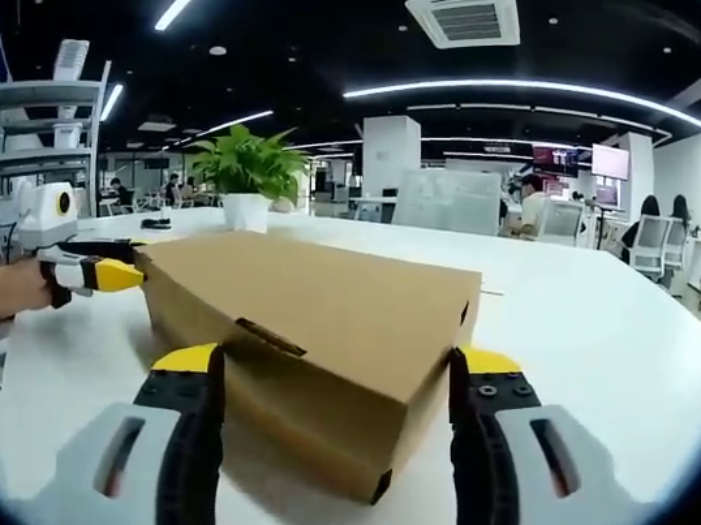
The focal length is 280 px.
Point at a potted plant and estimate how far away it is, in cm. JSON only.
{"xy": [250, 168], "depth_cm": 74.1}
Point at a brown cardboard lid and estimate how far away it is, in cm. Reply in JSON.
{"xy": [373, 319], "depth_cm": 11.5}
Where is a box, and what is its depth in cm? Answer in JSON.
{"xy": [338, 338], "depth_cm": 10.1}
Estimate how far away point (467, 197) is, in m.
1.00
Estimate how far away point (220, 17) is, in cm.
212.1
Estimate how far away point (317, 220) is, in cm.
117.9
